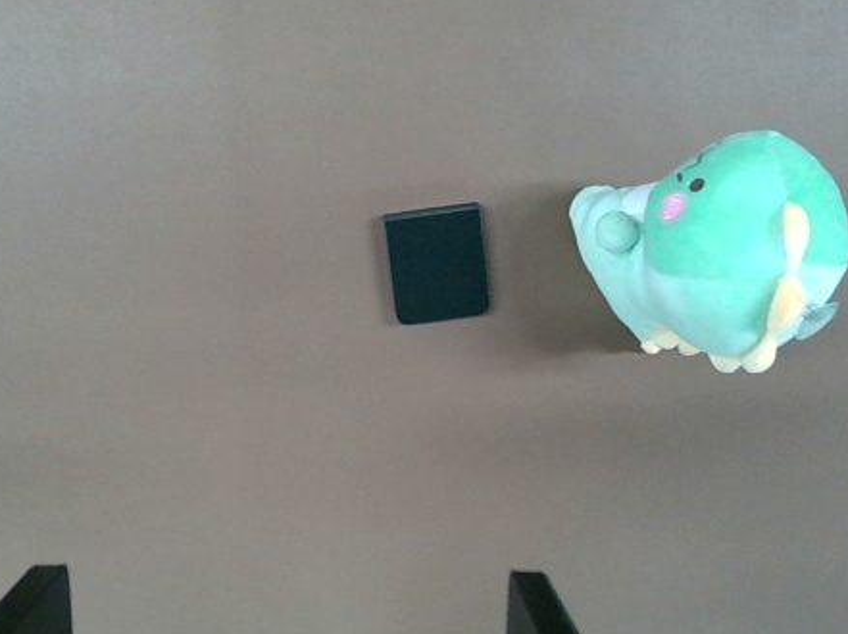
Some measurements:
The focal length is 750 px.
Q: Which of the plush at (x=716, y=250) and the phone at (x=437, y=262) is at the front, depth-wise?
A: The plush.
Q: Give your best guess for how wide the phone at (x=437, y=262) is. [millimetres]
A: 76 millimetres.
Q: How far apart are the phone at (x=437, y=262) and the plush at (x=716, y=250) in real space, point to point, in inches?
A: 8.4 inches.
